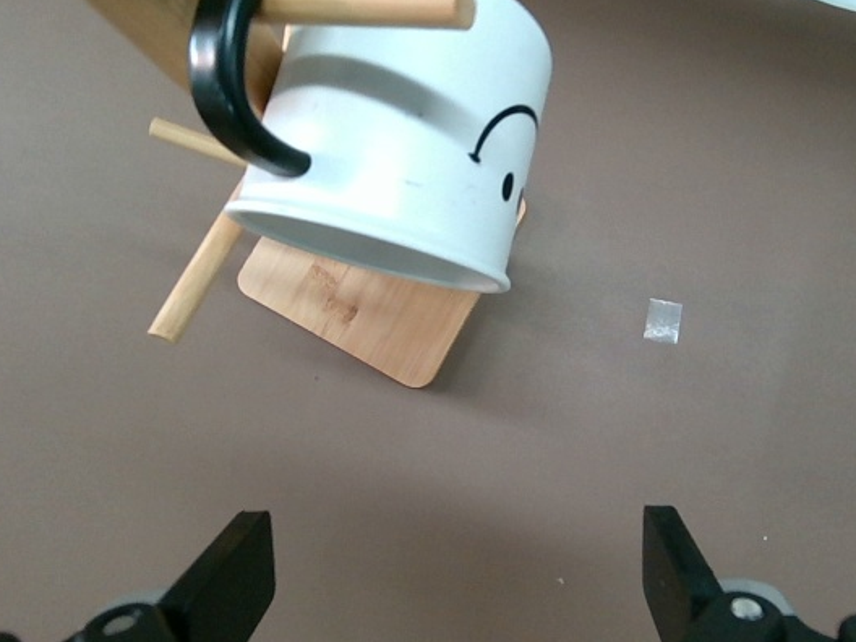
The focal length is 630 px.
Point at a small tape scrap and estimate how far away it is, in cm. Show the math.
Location: (663, 320)
Edge pixels: (659, 343), (666, 301)
Apparent size = √((666 − 659)² + (343 − 301)²) = 43 px
True size ≈ 3.1 cm
Distance from the camera = focal length × true size / apparent size = 630 × 3.1 / 43 = 45.4 cm
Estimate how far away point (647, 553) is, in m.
0.14
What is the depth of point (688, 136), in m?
0.48
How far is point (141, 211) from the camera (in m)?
0.47
